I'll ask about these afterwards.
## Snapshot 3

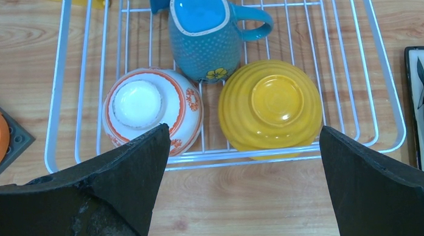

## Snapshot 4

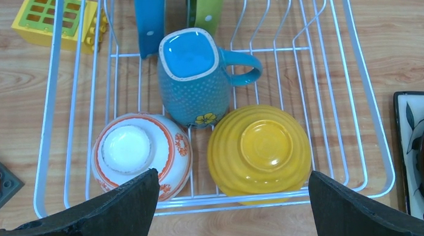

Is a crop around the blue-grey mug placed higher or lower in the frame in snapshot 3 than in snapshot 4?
higher

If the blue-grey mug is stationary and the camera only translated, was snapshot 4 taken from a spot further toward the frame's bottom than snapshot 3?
no

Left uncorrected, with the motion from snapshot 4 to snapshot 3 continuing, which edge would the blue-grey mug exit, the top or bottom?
top

